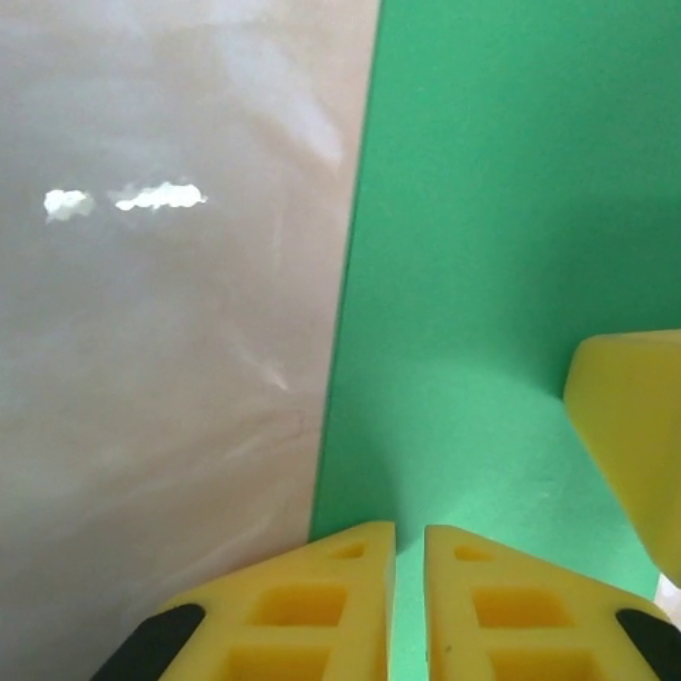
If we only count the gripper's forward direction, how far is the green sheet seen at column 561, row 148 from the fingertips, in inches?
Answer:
~1.1 inches
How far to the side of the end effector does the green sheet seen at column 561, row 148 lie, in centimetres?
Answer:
2.5 centimetres right
